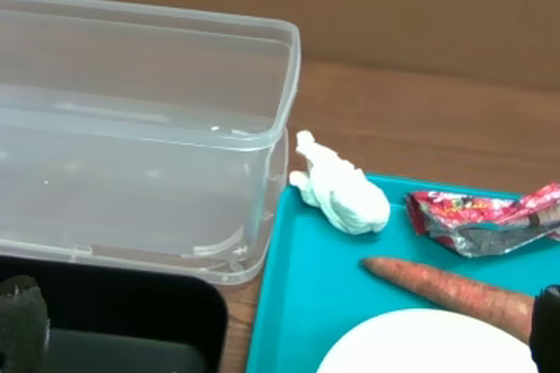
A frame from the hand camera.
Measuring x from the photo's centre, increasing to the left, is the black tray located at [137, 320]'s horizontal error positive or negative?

Positive.

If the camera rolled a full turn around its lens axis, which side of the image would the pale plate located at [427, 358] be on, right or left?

Right.

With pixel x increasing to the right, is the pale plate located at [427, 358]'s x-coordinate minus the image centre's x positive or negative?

Positive.

